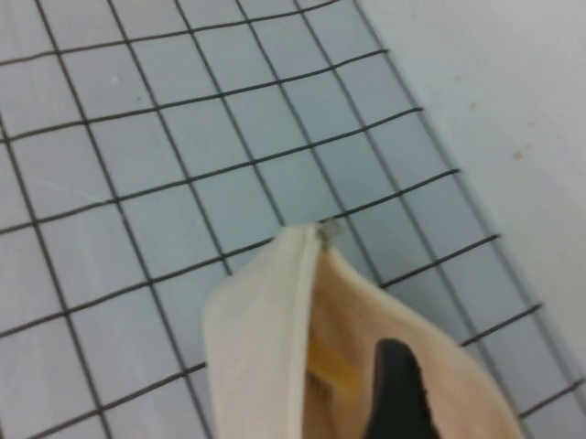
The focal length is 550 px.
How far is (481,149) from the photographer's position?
15.90 inches

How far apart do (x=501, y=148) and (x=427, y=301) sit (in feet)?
0.39

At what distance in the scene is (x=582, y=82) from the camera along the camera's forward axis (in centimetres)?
31.2

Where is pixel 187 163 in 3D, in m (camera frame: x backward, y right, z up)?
(-0.360, -0.064, 0.041)

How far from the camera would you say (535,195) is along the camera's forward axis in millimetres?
369

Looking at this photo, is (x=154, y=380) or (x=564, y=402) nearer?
(x=154, y=380)

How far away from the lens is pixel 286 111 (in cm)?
40.1

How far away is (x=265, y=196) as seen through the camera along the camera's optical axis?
36.8 cm

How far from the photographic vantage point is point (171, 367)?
30.9cm

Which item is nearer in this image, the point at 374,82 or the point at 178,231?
the point at 178,231

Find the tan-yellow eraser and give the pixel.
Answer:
(331, 367)

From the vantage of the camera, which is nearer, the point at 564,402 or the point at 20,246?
the point at 20,246

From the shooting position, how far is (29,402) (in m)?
0.28

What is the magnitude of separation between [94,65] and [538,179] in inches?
11.92

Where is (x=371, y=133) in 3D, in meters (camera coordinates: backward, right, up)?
(-0.417, 0.065, 0.070)

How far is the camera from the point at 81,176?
13.25 inches

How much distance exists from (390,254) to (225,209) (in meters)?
0.12

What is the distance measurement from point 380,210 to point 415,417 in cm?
31.3

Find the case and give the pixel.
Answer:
[256,329]
